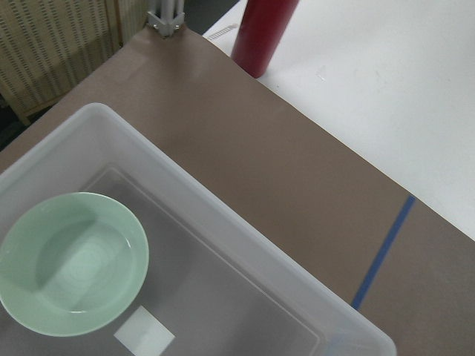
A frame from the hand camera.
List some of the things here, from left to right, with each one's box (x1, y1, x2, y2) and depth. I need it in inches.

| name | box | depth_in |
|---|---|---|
| light green bowl | [0, 193, 148, 336] | 13.1 |
| beige woven panel | [0, 0, 113, 118] | 39.9 |
| clear plastic bin | [0, 104, 396, 356] | 13.9 |
| red cylinder | [232, 0, 298, 78] | 18.3 |

